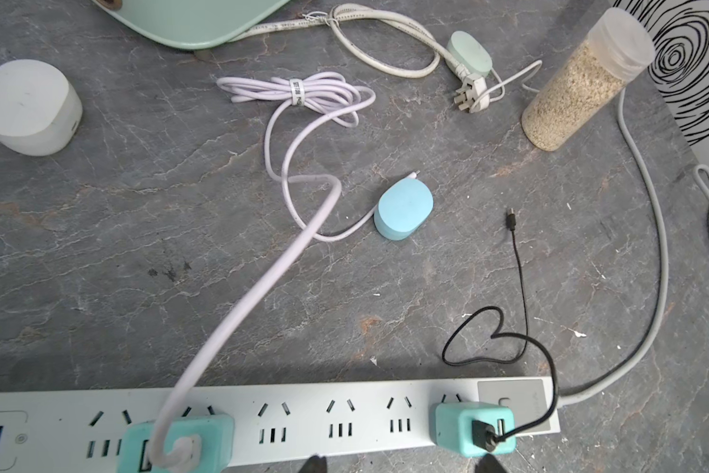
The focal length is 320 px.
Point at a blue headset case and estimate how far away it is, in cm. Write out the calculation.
Pixel: (403, 211)
Opposite edges: (378, 231), (427, 186)
Size in the image = sqrt((427 - 378)^2 + (231 - 186)^2) = 67 px
Real size: about 6.3 cm
Distance from the camera = focal length * real size / size in the image = 320 * 6.3 / 67 = 30.1 cm
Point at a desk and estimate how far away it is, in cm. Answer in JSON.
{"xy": [144, 292], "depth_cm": 22.4}
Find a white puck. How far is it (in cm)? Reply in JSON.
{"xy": [27, 110], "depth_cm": 21.0}
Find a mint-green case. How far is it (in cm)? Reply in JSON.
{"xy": [469, 54], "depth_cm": 37.6}
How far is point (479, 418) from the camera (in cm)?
19.6
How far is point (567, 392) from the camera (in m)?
0.318
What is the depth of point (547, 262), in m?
0.358
